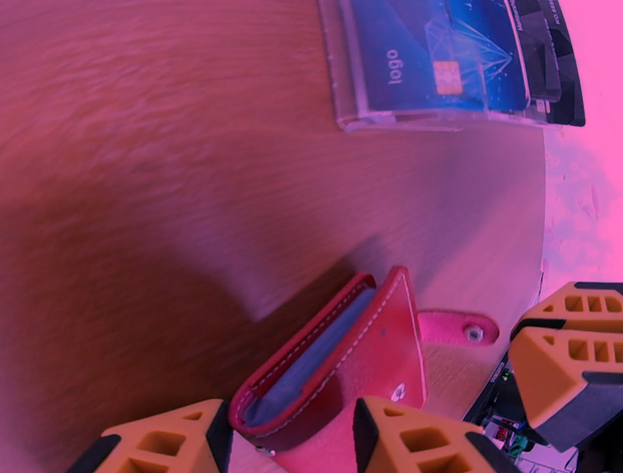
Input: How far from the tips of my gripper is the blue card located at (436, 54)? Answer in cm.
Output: 11.3
